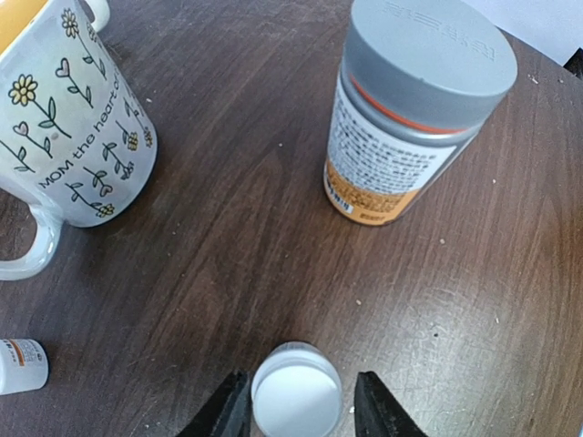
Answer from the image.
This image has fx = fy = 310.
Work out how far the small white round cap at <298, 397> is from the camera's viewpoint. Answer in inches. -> I'd say 3.3 inches.
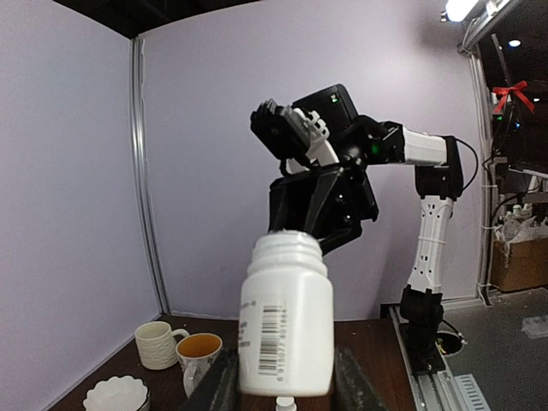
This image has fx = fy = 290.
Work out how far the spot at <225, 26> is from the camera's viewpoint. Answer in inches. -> I'd say 29.2 inches.
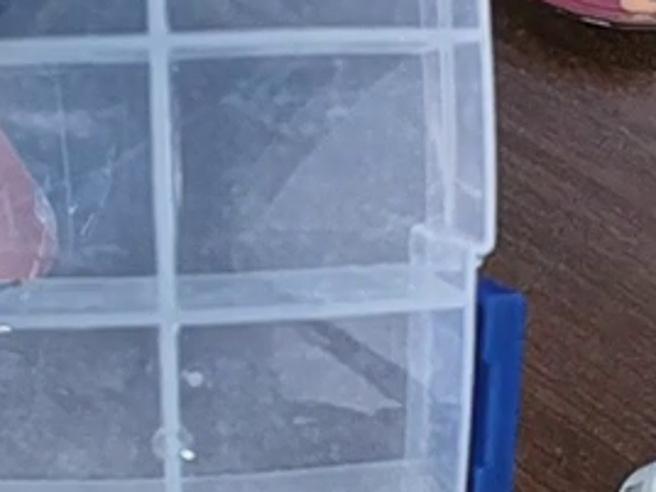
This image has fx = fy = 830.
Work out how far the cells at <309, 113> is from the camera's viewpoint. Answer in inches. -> I'd say 3.1 inches.
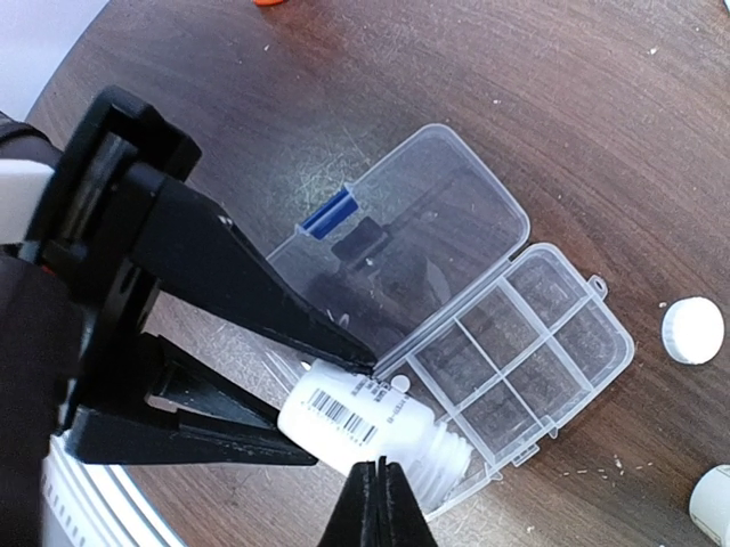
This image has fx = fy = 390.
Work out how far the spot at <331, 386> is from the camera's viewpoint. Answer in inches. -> I'd say 4.2 inches.
